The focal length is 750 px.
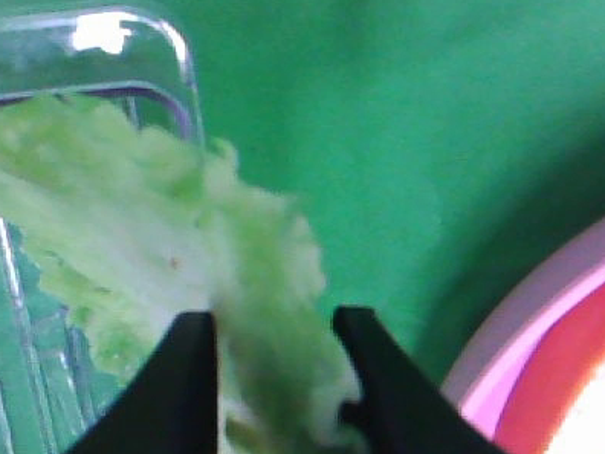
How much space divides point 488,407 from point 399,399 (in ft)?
0.375

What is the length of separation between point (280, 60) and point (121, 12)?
0.036m

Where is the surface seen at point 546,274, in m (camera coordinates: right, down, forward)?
(0.053, 0.010, 0.170)

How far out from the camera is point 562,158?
0.181 m

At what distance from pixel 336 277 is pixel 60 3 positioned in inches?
3.55

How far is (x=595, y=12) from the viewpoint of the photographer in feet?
0.554

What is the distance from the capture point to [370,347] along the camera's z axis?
4.07 inches

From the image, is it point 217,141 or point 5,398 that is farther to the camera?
point 5,398

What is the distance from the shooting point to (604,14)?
16.9 centimetres

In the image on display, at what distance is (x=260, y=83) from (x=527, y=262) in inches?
3.18

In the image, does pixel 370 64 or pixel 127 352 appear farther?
pixel 127 352

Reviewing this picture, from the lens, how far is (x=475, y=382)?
16.6 cm

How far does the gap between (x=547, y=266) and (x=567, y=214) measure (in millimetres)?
22

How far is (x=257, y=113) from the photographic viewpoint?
0.169m

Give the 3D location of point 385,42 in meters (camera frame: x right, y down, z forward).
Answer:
(0.019, -0.041, 0.166)

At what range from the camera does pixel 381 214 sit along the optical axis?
182 millimetres

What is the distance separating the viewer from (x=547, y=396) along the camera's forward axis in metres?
0.189

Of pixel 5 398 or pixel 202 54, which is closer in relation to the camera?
pixel 202 54

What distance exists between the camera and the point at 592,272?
0.519ft

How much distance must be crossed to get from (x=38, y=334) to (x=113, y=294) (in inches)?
1.08

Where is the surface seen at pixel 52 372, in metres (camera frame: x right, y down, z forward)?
(-0.062, 0.036, 0.189)
